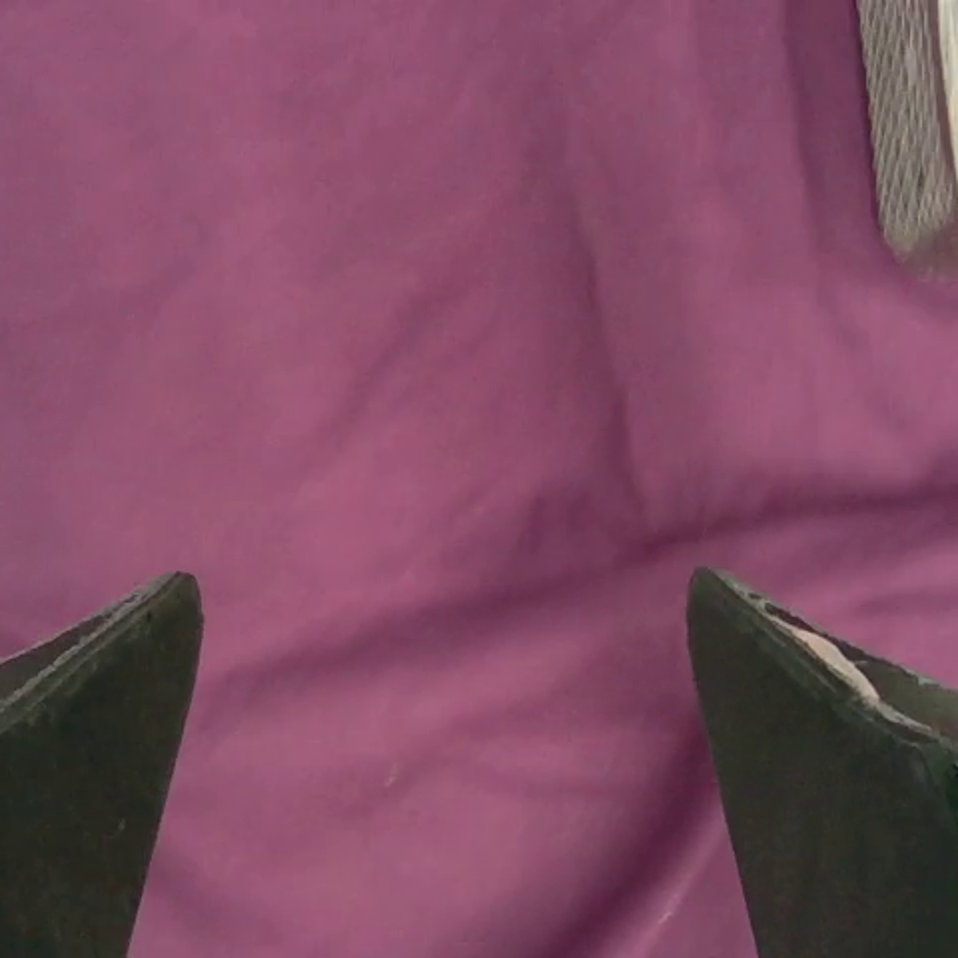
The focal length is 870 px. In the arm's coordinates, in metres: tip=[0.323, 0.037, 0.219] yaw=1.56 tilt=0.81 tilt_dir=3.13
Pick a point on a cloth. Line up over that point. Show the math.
Cloth: at (416, 328)
Going straight down, the gripper lands at: (446, 489)
Offset right in the image ~ -0.012 m
Offset up in the image ~ 0.066 m
Image right, in the arm's axes = (cos(yaw), sin(yaw)) = (cos(1.56), sin(1.56)) = (0.011, 1.000)
Image up, in the arm's axes = (-sin(yaw), cos(yaw)) = (-1.000, 0.011)
Move = offset right * image right + offset up * image up = -0.012 * (0.011, 1.000) + 0.066 * (-1.000, 0.011) = (-0.066, -0.011) m
New position = tip + move = (0.323, 0.037) + (-0.066, -0.011) = (0.257, 0.026) m
Distance to move = sqrt((-0.066)**2 + (-0.011)**2) = 0.067 m
Lined up already (within 0.02 m)? 0.067 >= 0.02, so no
